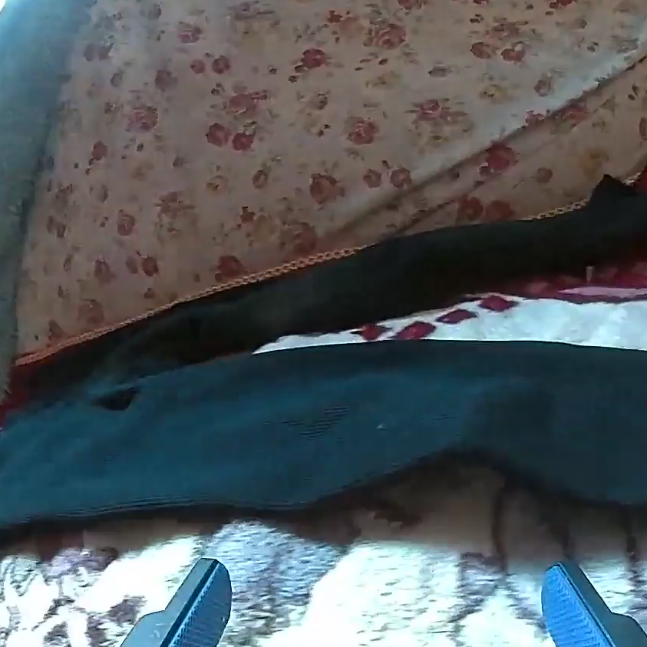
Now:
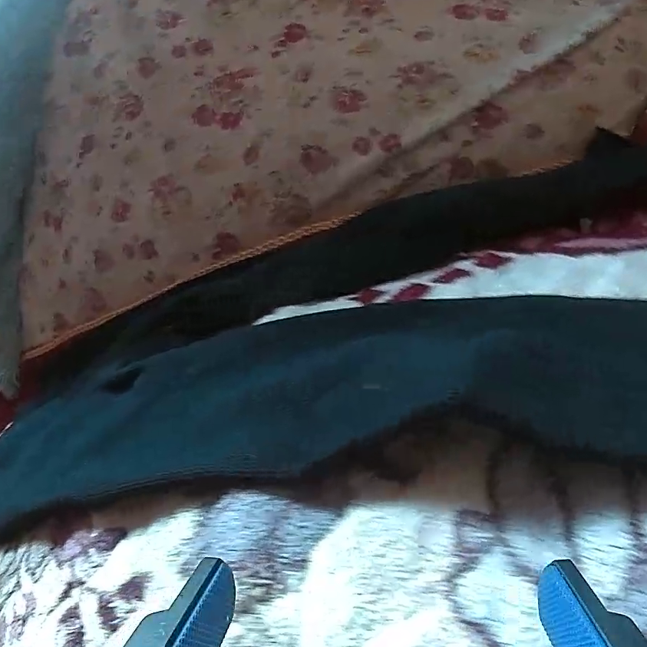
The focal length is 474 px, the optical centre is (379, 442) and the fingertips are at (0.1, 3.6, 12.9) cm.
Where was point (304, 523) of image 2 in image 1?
[306, 558]
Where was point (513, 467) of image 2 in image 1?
[518, 512]
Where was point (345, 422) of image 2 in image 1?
[350, 458]
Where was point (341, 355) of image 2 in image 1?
[346, 390]
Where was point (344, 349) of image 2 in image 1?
[349, 384]
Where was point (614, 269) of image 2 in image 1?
[615, 318]
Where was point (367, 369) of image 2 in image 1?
[372, 406]
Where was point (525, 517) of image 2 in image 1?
[529, 562]
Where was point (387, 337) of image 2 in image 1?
[393, 375]
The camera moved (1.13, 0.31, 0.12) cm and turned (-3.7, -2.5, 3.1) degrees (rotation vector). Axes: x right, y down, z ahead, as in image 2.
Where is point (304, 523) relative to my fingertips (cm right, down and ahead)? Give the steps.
Match in image 1: (306, 558)
Lens distortion: small
Corrected for the turn = (306, 558) rotated by (3.7, 2.5, -3.1) degrees = (333, 529)
Disparity in x = 333 - 304 = 29 px
Pixels from centre = 333 - 379 = -46 px
Depth = (focal length * move right - pixels from centre * move ahead) / disparity = (474 * 1.13 - (-46) * 0.12) / 29 = (535.62 - (-5.52)) / 29 = 541.14 / 29 = 18.7 cm
Right of the camera = (x - centre x) * depth / focal length = (304 - 379) * 18.7 / 474 = -3.0 cm
Down from the camera = (y - centre y) * depth / focal length = (523 - 442) * 18.7 / 474 = 3.2 cm
Offset = (right, down, depth) - fingertips = (-3.0, 3.2, 18.7) - (0.1, 3.6, 12.9) = (-3.1, -0.4, 5.8) cm
Between the fingers? no
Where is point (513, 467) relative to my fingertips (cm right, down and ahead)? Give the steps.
Match in image 1: (518, 512)
Lens distortion: small
Corrected for the turn = (518, 512) rotated by (3.7, 2.5, -3.1) degrees = (543, 474)
Disparity in x = 543 - 513 = 30 px
Pixels from centre = 543 - 379 = 164 px
Depth = (focal length * move right - pixels from centre * move ahead) / disparity = (474 * 1.13 - 164 * 0.12) / 30 = (535.62 - 19.68) / 30 = 515.94 / 30 = 17.2 cm
Right of the camera = (x - centre x) * depth / focal length = (513 - 379) * 17.2 / 474 = 4.9 cm
Down from the camera = (y - centre y) * depth / focal length = (467 - 442) * 17.2 / 474 = 0.9 cm
Offset = (right, down, depth) - fingertips = (4.9, 0.9, 17.2) - (0.1, 3.6, 12.9) = (4.8, -2.7, 4.3) cm
Between the fingers? no
